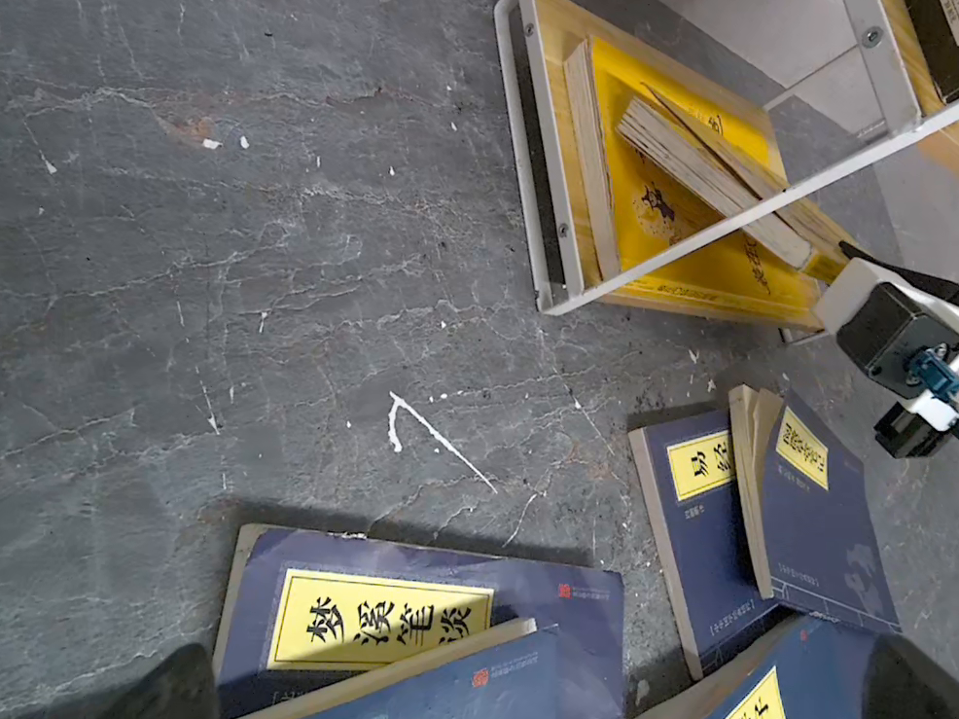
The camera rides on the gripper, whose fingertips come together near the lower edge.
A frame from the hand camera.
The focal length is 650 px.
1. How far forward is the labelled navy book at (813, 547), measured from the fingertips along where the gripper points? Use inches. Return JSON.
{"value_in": 10.3}
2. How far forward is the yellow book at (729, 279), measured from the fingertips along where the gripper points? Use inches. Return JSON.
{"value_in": 12.8}
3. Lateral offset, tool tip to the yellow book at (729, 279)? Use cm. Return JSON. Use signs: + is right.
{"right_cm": 12.5}
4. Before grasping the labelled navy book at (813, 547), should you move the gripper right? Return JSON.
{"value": true}
